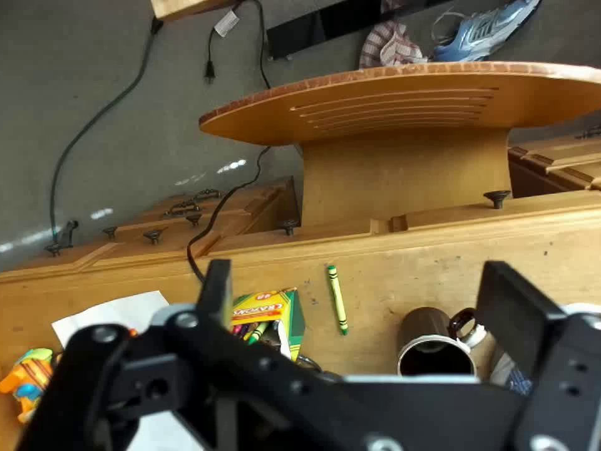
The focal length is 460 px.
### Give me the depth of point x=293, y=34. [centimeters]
121.1 cm

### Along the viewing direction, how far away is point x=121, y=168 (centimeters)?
138.3 cm

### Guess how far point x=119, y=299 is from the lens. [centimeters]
59.0 cm

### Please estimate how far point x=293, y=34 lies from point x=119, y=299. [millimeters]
892 mm

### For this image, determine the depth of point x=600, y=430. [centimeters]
7.6 cm

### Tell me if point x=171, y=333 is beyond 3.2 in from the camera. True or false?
true

